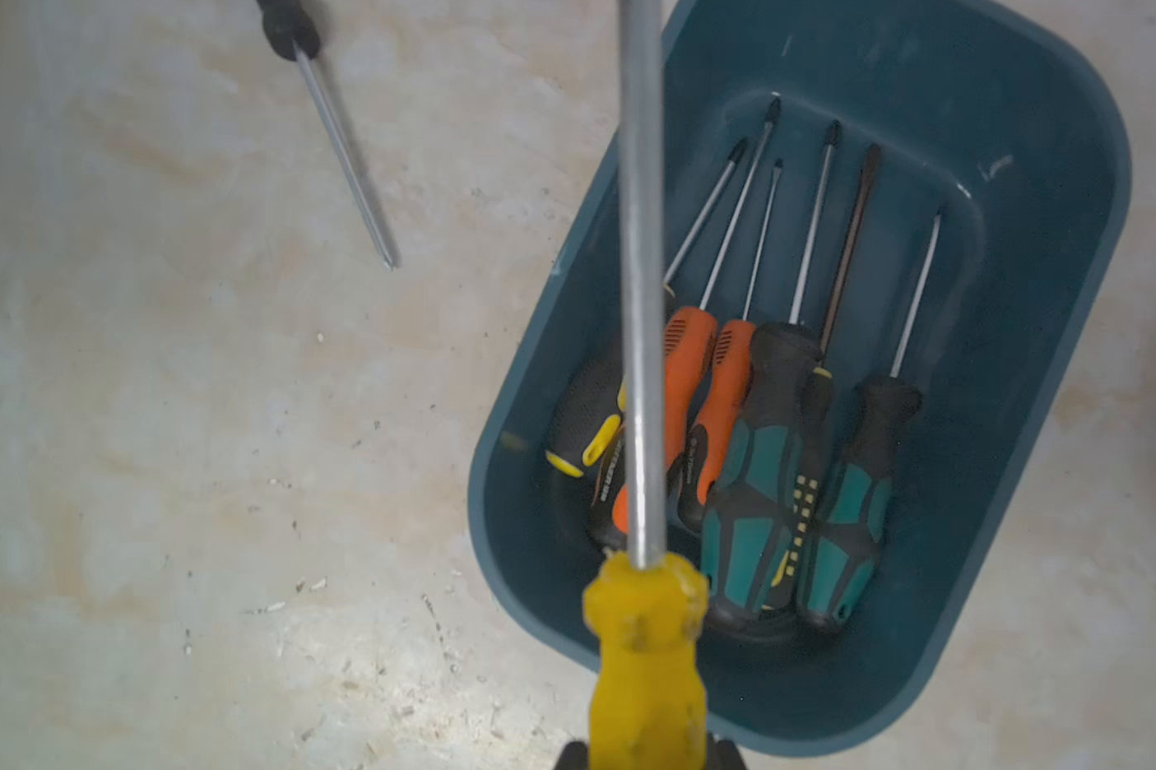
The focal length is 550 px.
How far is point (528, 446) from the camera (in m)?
0.205
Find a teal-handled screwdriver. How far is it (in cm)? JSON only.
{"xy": [849, 530], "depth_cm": 21.6}
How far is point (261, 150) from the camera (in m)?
0.251
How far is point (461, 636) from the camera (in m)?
0.244
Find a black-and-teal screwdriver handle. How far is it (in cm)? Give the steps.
Pixel: (750, 526)
Opposite edges: (728, 625), (788, 324)
Apparent size = sqrt((788 - 728)^2 + (625 - 324)^2) = 307 px
Real size ≈ 10.5 cm
Depth = focal length * real size / apparent size = 550 * 10.5 / 307 = 18.8 cm
